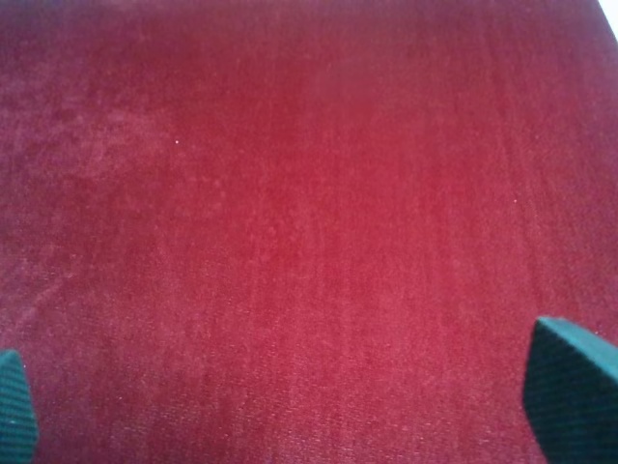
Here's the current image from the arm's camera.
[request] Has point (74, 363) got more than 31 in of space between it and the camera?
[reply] Nope
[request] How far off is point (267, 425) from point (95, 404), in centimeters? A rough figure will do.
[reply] Estimated: 11 cm.
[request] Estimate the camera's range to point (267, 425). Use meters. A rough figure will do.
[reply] About 0.37 m.
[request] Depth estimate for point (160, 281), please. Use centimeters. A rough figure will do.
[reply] Its depth is about 42 cm.
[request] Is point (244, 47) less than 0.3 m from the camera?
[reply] Nope
